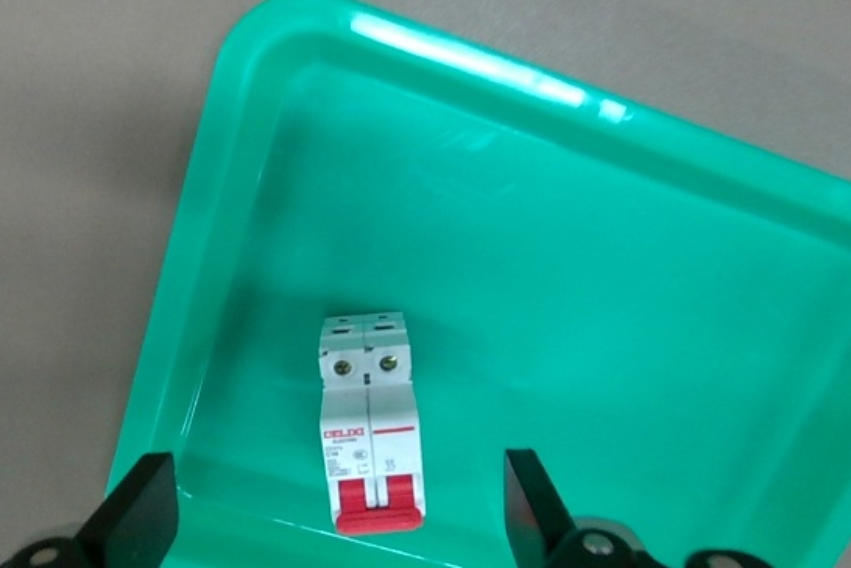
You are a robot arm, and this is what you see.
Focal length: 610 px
Looking down the gripper's axis, how far ahead of the tips is the breaker, in centimetres? Just the number.
5.1

how much sideways and how much vertical for the gripper to target the green tray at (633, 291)
Give it in centimetres.
12.6 right and 2.7 up

What side-to-side motion aligns the claw with the breaker, in centimetres?
0.8 right

Advance the TCP 20cm along its approach direction: would it remain short of the green tray? Write 1 for yes and 0 for no.
0

